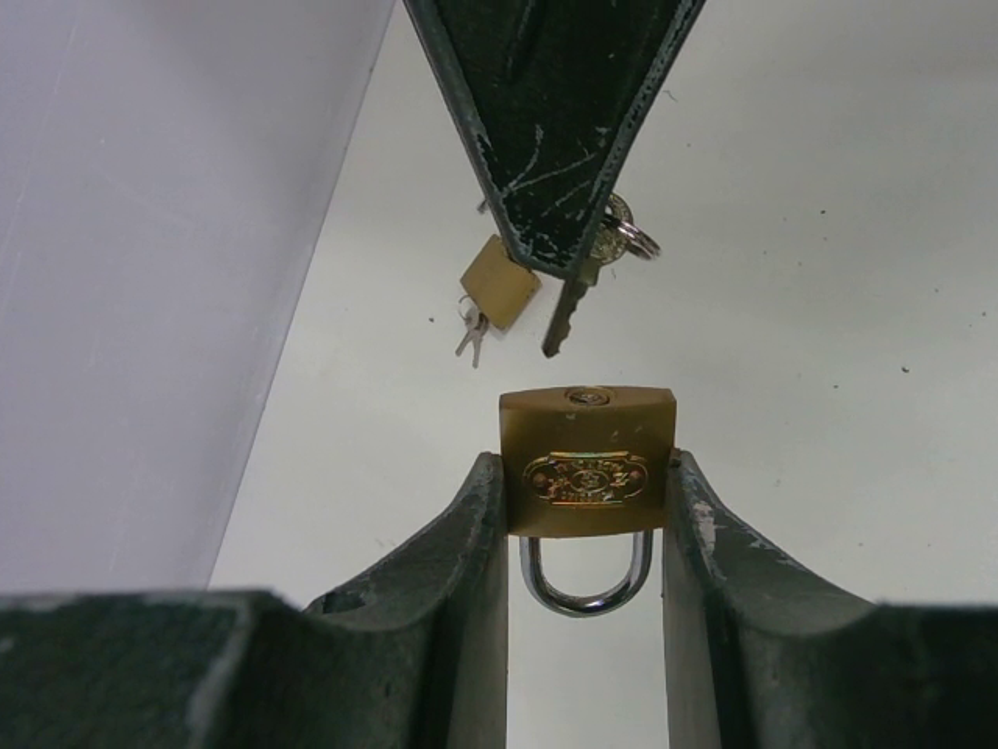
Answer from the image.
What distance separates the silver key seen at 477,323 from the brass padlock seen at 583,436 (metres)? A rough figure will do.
0.43

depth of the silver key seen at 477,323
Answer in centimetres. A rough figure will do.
56

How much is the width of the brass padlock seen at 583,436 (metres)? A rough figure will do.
0.03

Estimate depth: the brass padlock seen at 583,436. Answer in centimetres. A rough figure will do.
14

